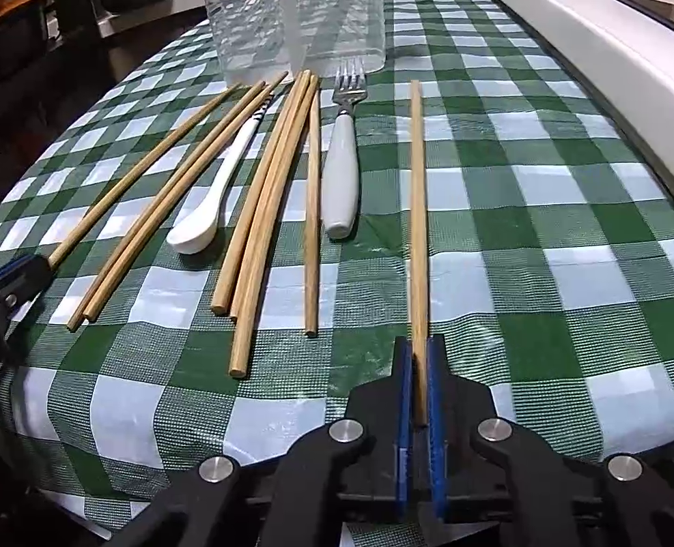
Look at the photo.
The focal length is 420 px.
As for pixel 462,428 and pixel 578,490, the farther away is pixel 462,428.
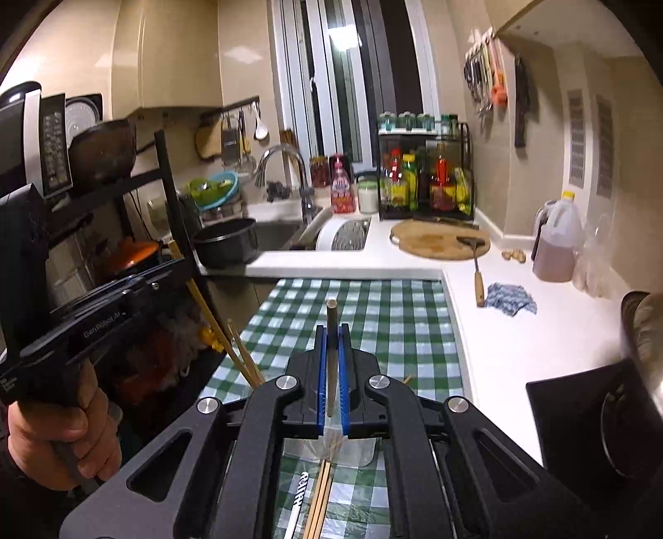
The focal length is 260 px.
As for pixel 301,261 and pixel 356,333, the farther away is pixel 301,261.
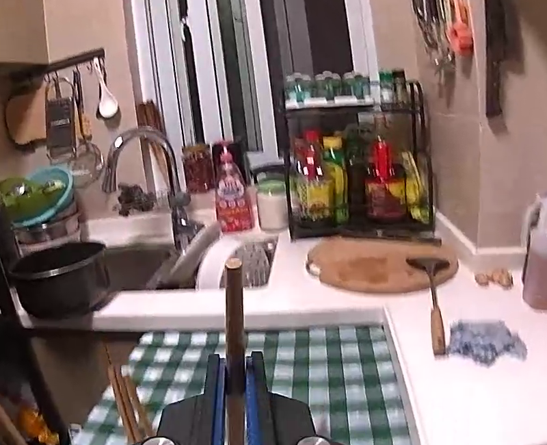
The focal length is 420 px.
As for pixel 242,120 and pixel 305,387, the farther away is pixel 242,120.
